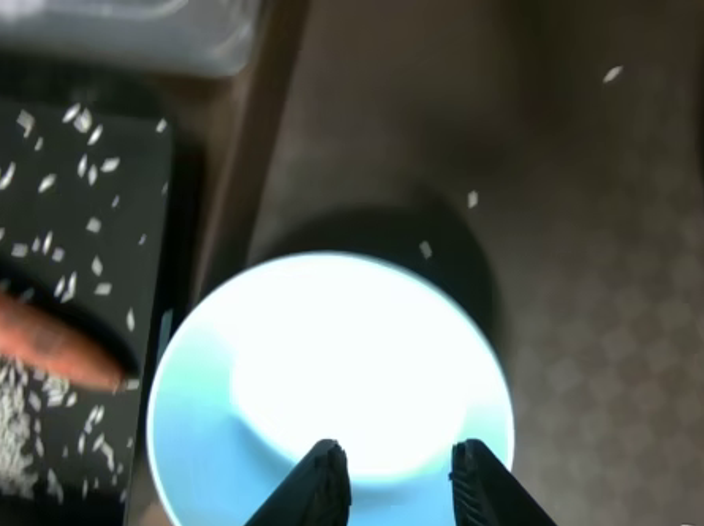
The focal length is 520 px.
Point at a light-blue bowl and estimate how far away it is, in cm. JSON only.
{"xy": [315, 302], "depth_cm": 19.8}
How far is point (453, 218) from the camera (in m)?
0.206
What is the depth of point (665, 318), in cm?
20.5
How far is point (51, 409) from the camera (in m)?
0.214
